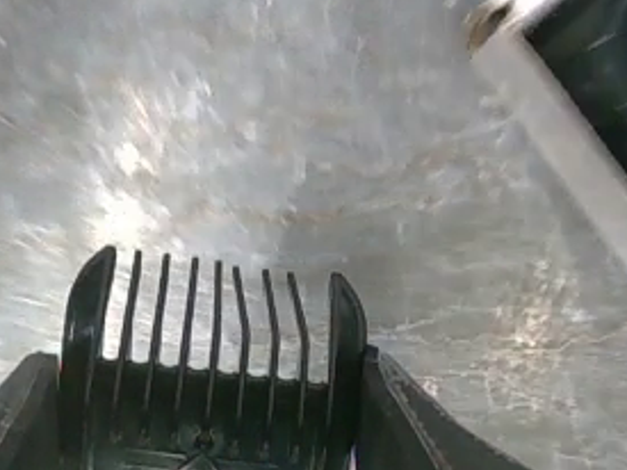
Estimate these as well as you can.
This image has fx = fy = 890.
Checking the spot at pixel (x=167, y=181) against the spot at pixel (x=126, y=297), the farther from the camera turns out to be the spot at pixel (x=167, y=181).
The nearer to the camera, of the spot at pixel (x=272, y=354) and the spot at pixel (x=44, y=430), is the spot at pixel (x=44, y=430).
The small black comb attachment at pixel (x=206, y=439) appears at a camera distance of 14.0 cm.
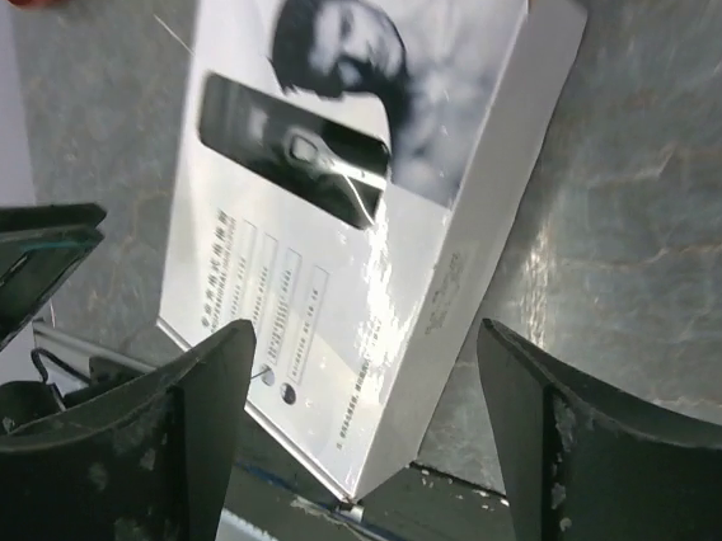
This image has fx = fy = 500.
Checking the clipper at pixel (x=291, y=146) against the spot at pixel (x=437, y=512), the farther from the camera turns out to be the spot at pixel (x=437, y=512).
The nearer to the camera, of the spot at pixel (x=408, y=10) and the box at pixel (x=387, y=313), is the spot at pixel (x=408, y=10).
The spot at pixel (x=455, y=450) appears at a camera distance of 30.0 cm.
